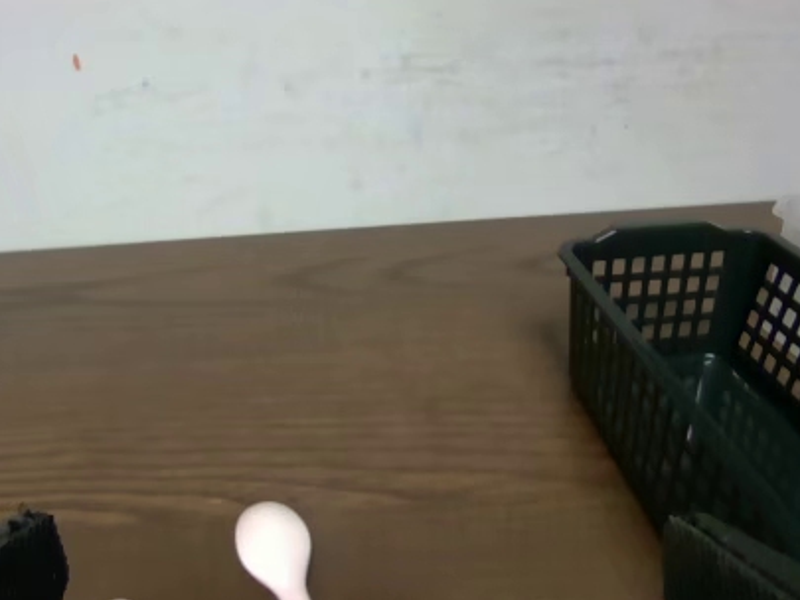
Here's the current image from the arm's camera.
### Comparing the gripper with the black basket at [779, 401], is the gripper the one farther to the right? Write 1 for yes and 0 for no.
0

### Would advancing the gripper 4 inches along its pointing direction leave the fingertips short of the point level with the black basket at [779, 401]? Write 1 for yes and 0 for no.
1

